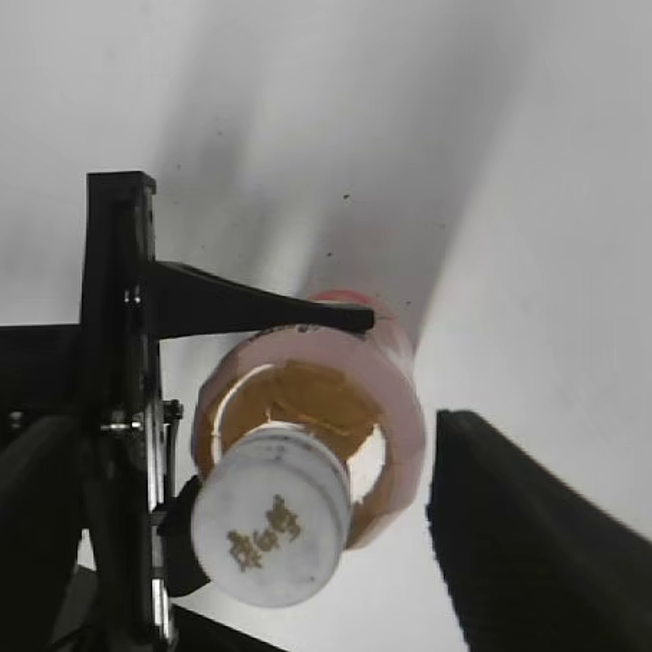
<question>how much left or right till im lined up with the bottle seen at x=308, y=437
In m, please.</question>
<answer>Right by 0.010 metres.</answer>
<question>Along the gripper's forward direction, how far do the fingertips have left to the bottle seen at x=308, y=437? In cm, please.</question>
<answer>About 1.9 centimetres.</answer>
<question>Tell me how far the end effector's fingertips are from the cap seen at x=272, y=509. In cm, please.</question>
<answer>About 1.2 centimetres.</answer>
